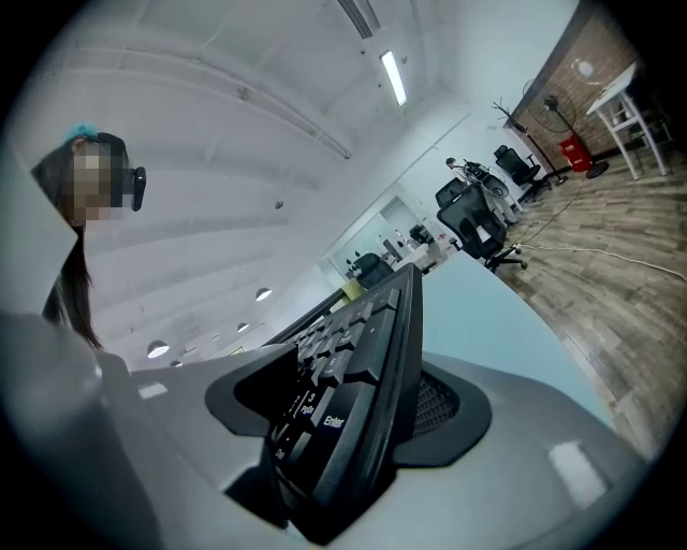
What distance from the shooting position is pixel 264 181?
275.0 cm

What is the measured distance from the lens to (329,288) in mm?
4959

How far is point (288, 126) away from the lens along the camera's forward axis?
2016 mm

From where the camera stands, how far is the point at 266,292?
4.347 metres

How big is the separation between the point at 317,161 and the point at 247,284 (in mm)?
4692

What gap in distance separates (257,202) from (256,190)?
1.096ft

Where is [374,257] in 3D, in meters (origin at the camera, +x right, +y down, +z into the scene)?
(0.302, -0.128, 1.656)

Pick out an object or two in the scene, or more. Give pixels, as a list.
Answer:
- number-pad keys [365,376]

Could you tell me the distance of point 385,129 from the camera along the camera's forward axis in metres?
2.822

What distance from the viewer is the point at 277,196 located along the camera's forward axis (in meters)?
3.376

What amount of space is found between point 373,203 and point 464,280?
3.543 metres

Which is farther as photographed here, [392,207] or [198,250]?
[392,207]

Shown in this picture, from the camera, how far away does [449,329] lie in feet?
1.149

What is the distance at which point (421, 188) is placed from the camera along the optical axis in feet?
10.108

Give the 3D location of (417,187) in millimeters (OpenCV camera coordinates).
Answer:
(1554, -1773, 3111)

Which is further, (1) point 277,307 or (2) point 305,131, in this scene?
(1) point 277,307

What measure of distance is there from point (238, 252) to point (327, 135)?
11.800ft

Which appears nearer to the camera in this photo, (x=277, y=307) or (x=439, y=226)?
(x=439, y=226)
